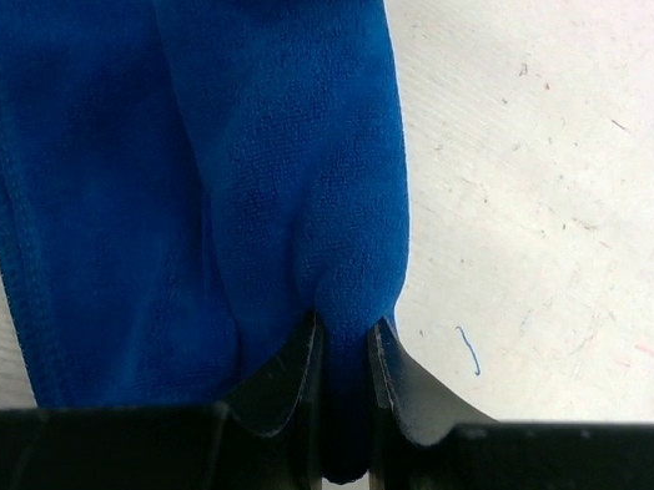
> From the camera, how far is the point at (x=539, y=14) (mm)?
about 236mm
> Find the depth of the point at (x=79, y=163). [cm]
about 16.4cm
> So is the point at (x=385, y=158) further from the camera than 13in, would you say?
no
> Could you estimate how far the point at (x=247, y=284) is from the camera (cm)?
about 15.2cm
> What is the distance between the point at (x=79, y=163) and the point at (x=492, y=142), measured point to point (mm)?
about 167mm
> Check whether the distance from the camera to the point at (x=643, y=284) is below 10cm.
no
